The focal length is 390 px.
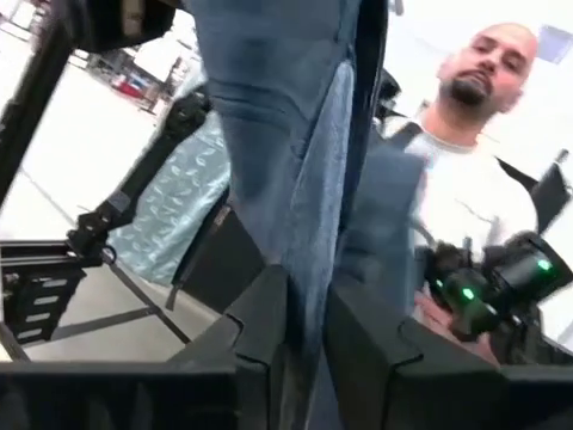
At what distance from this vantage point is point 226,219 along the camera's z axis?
8.551 ft

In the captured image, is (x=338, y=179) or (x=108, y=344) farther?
(x=108, y=344)

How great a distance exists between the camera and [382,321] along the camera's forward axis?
7.1 centimetres

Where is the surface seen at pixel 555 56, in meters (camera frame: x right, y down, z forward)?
(1.897, -1.118, 2.831)

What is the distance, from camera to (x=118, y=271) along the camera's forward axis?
256.5 cm

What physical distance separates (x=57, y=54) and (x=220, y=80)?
507mm

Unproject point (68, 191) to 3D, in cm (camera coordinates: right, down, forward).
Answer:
(-174.9, -18.7, 298.6)

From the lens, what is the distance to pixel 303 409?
0.098m

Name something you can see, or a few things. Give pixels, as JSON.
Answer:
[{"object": "person", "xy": [478, 120]}]

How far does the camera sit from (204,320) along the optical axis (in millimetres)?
2633

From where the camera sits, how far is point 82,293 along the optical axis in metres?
2.151

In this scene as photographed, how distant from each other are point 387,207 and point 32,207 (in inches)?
117.82

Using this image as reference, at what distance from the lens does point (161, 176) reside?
2577 millimetres

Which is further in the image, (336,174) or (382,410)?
(336,174)

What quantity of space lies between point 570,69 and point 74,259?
11.007 ft

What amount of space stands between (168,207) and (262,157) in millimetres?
2608

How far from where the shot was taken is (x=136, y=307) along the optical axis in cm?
232.0

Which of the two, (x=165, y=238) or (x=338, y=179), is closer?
(x=338, y=179)
